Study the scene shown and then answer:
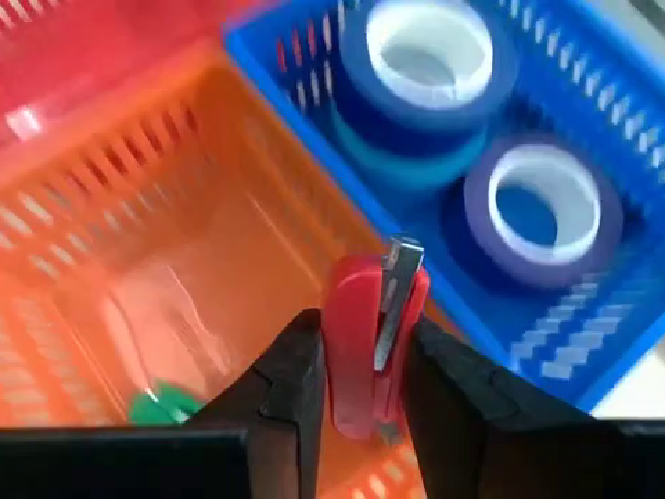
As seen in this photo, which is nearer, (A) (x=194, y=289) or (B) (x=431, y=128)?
(B) (x=431, y=128)

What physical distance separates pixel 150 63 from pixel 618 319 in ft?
0.683

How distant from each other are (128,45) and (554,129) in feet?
0.625

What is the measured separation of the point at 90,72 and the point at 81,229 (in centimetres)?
8.4

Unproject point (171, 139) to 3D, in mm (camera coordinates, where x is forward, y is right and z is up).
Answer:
(152, -55, 38)

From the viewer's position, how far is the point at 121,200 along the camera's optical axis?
0.517ft

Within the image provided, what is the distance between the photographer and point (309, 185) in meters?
0.139

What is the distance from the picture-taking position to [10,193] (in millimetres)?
127

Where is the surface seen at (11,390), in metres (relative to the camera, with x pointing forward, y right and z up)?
(0.121, -0.089, -0.039)

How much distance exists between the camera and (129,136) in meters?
0.140

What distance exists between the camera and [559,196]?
0.181 m

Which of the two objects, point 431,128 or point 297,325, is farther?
point 431,128

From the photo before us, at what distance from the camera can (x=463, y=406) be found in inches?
2.59

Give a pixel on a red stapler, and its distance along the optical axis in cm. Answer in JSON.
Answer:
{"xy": [359, 352], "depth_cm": 9.2}

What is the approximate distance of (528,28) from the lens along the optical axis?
174 millimetres

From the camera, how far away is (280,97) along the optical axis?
135 mm

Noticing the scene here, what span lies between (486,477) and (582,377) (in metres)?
0.076

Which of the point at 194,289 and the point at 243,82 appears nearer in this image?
the point at 243,82
